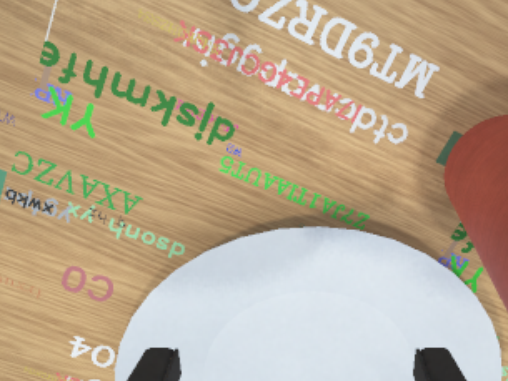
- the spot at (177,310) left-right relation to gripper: left
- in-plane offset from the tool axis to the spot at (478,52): right 84 millimetres, up 74 millimetres
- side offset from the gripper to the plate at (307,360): right 4 millimetres
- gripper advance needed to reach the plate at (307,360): 106 millimetres
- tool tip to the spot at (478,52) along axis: 112 millimetres
